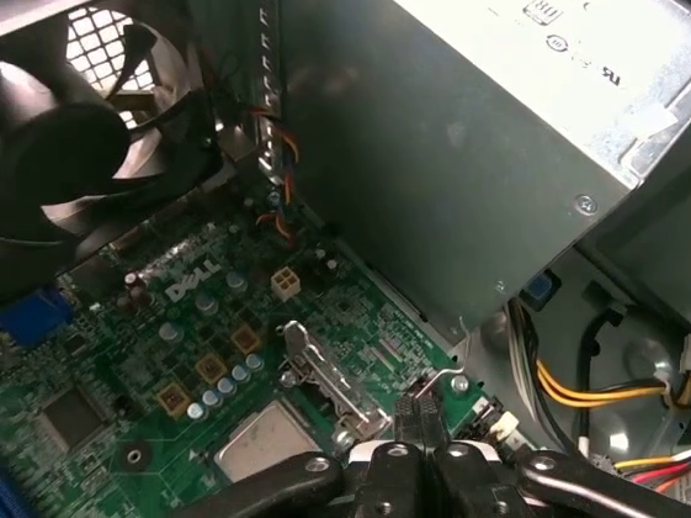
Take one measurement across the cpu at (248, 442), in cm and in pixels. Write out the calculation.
Actual span ≈ 3.6 cm
Endpoints: (217, 453), (306, 423)
Span in the image = √((306 − 217)² + (453 − 423)²) = 94 px
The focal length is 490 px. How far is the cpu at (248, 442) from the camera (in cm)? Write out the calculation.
Depth = focal length × actual span / span in the image = 490 × 3.6 / 94 = 18.8 cm
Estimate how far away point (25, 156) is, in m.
0.128
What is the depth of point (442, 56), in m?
0.131
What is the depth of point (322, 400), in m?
0.212
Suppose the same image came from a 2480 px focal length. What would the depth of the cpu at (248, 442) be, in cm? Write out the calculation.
Depth = focal length × actual span / span in the image = 2480 × 3.6 / 94 = 95.0 cm
